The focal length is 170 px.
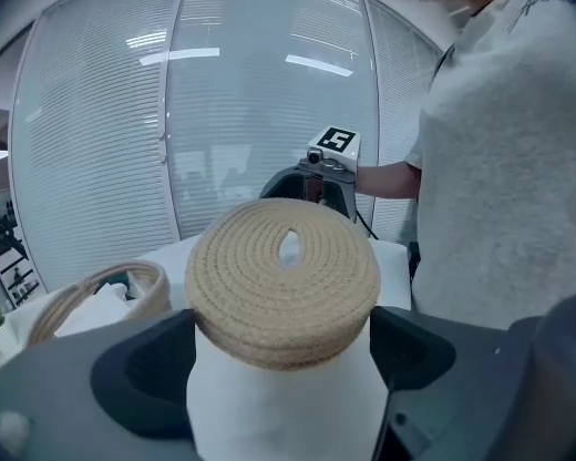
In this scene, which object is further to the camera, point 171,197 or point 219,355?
point 171,197

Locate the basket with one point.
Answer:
(100,294)

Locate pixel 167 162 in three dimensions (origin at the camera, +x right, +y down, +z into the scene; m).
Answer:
(-0.480, -0.271, 0.555)

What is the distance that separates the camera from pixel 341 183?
25.0cm

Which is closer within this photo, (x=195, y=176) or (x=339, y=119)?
(x=195, y=176)

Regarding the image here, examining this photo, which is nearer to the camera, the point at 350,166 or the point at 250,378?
the point at 250,378

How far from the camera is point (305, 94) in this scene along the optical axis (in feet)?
2.117

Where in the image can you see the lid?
(281, 277)

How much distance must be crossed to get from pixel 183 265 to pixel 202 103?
2.038ft

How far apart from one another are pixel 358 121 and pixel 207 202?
877 mm

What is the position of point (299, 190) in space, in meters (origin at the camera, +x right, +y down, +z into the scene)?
(0.021, -0.074, 0.297)

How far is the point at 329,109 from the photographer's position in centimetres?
70.4

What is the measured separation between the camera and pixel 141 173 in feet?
1.738

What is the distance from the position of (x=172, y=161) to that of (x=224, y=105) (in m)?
0.308

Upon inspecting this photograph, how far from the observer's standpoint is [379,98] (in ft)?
2.507

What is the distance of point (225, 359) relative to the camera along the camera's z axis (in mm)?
165

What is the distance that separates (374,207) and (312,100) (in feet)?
2.500

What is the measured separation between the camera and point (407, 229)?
127.5cm

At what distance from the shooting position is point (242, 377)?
146 mm
